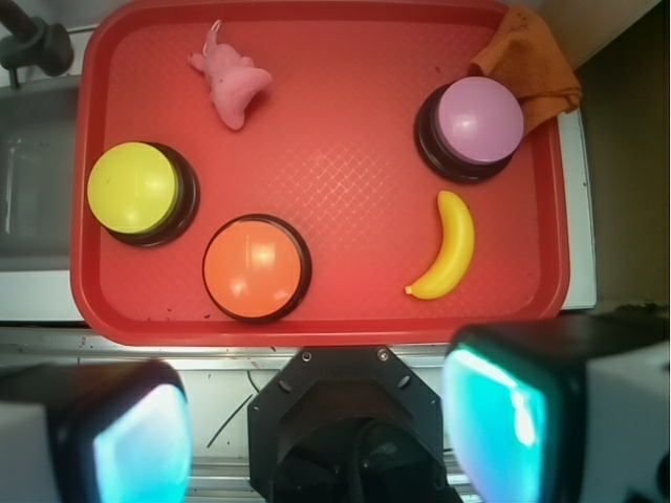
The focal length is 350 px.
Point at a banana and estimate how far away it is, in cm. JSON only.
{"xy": [450, 248], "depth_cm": 27.2}
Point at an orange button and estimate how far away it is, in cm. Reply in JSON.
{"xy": [253, 266], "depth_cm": 25.6}
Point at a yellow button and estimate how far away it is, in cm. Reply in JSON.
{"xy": [134, 189], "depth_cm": 26.0}
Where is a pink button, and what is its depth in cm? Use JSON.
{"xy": [477, 124], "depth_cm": 26.1}
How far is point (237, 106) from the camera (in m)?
0.272
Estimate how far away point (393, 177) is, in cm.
29.6
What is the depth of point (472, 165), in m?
0.272
